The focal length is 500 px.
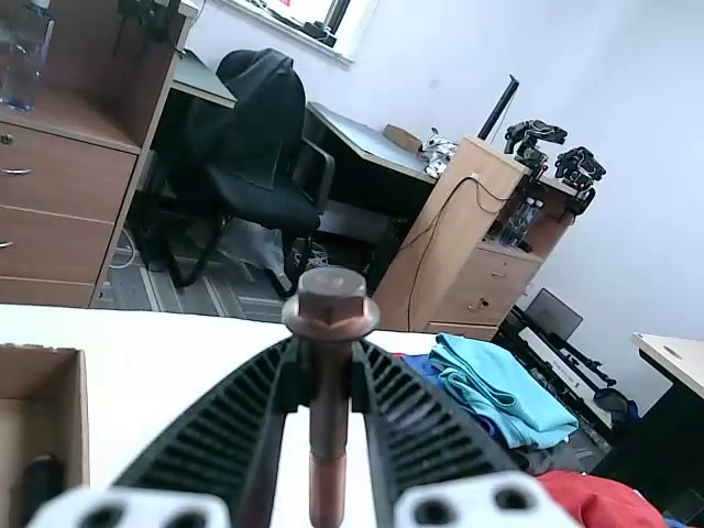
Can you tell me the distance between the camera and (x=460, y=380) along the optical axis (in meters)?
0.58

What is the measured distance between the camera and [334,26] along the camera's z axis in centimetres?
254.3

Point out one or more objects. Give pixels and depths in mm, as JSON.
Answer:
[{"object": "bolt", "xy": [328, 311], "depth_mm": 117}]

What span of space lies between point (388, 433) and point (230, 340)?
1.606 feet

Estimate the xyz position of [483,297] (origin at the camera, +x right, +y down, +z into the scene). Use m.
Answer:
(0.605, 0.159, 2.294)

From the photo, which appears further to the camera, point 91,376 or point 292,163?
point 292,163

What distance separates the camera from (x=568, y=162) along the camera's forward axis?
2.15 metres

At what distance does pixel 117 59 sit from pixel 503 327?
2.32m

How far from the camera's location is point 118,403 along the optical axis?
1.360ft

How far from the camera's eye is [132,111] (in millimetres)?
1539

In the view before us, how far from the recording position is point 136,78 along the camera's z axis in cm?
155.7

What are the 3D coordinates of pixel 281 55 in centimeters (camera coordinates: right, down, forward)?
(-30.9, -89.6, 214.9)

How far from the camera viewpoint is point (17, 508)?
307 mm

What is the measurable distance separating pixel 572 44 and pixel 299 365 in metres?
3.49

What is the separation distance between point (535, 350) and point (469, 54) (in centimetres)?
174.7

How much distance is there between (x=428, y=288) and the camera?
221.6cm

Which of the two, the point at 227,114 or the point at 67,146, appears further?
the point at 227,114

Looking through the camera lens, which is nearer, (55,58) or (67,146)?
(67,146)
